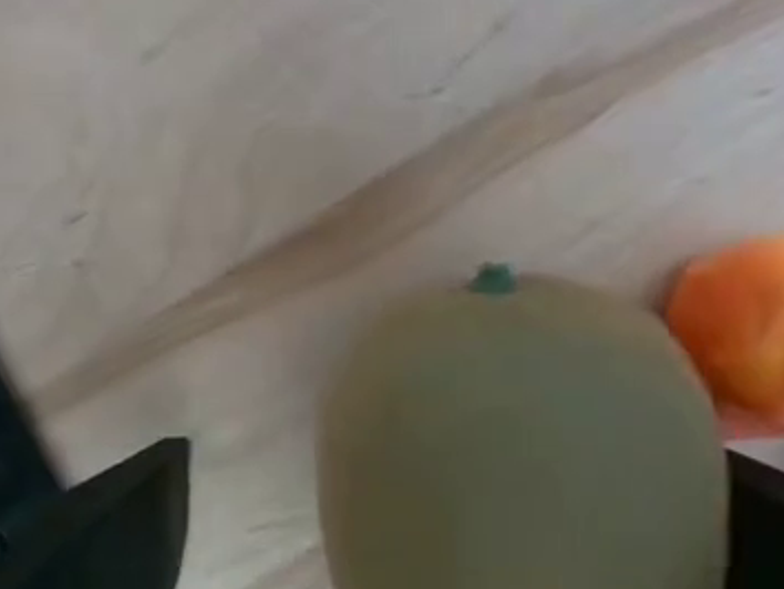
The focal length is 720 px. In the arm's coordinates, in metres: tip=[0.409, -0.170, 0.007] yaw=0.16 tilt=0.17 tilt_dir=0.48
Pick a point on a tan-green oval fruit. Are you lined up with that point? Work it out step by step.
Tan-green oval fruit: at (530, 481)
Where the gripper would land: (421, 459)
Offset right in the image ≈ 0.004 m
Offset up in the image ≈ 0.012 m, after correcting for the viewing angle (in raw pixels, the point is below the landing spot)
Image right, in the arm's axes = (cos(yaw), sin(yaw)) = (cos(0.16), sin(0.16)) = (0.987, 0.159)
Image up, in the arm's axes = (-sin(yaw), cos(yaw)) = (-0.159, 0.987)
Move = offset right × image right + offset up × image up = 0.004 × (0.987, 0.159) + 0.012 × (-0.159, 0.987) = (0.002, 0.012) m
Goal = tip + move = (0.409, -0.170) + (0.002, 0.012) = (0.411, -0.158) m
Distance to move = √(0.002² + 0.012²) = 0.012 m
Lined up (within 0.02 m)? 0.012 < 0.02, so yes
